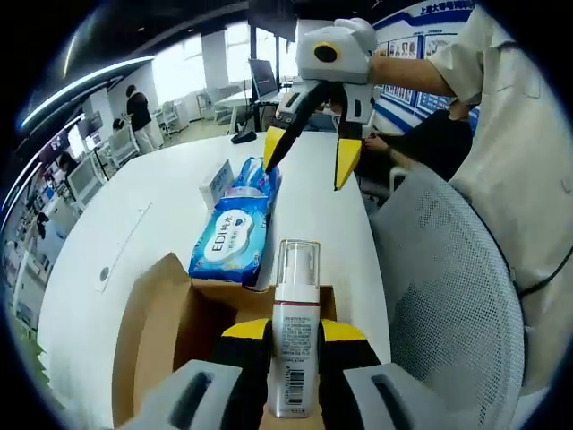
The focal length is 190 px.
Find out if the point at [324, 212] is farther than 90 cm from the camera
nope

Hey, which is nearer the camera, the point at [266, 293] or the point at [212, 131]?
The point at [266, 293], I think.

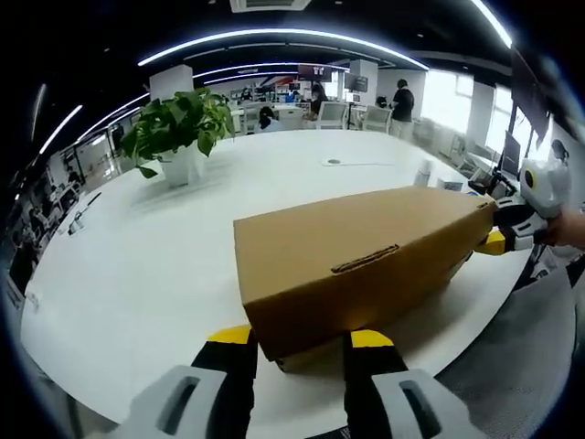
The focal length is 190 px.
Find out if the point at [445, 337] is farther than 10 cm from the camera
yep

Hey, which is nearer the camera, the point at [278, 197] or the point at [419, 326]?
The point at [419, 326], I think.

